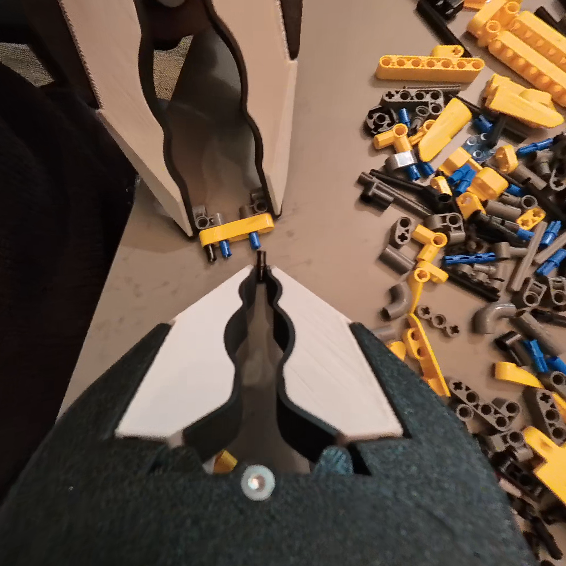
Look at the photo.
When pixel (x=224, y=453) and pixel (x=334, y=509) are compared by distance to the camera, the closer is pixel (x=334, y=509).
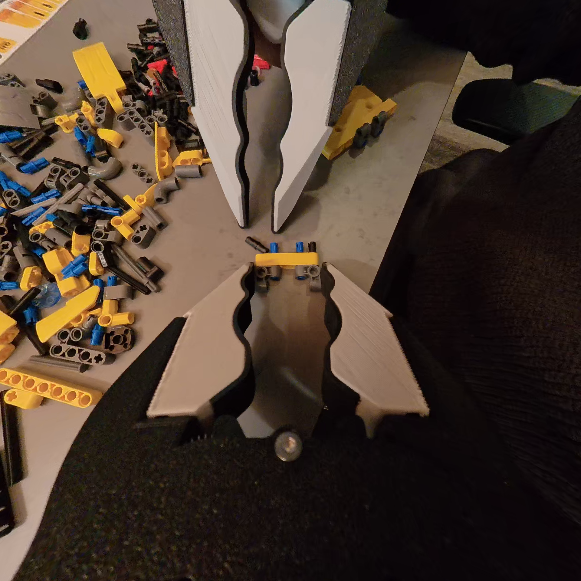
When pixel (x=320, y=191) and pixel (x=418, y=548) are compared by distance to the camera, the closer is pixel (x=418, y=548).
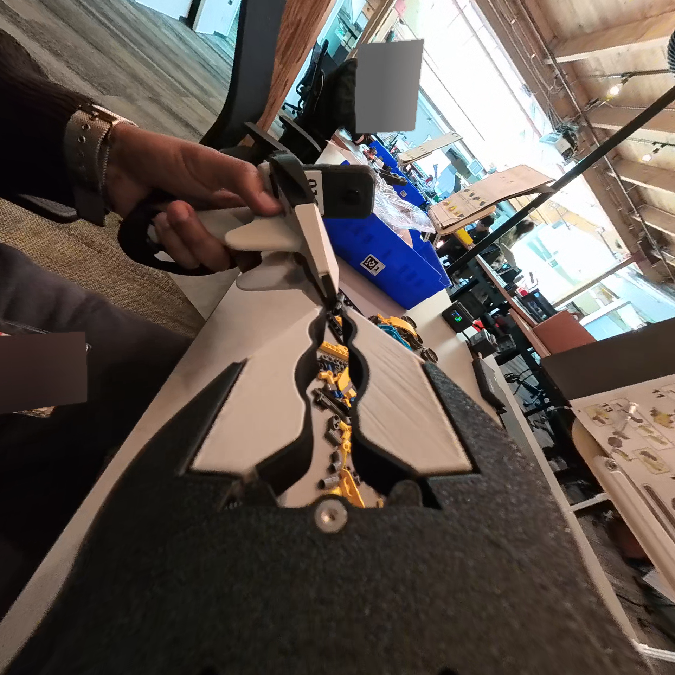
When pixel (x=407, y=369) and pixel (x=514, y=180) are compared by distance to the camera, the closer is pixel (x=407, y=369).
